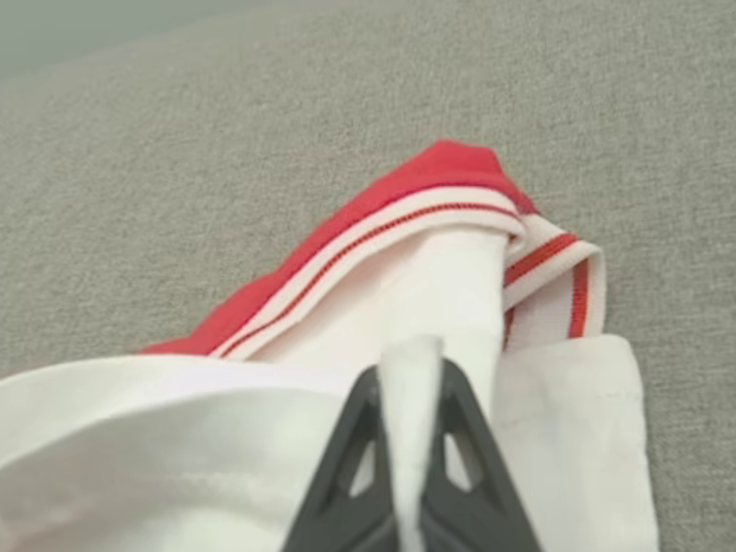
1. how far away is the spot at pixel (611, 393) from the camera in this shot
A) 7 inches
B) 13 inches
A
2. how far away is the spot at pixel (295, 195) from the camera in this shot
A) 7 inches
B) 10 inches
B
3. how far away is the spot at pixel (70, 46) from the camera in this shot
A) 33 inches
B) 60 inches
A
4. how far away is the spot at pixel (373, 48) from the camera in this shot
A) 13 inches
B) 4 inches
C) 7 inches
A
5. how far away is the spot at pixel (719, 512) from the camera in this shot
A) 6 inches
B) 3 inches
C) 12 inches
A
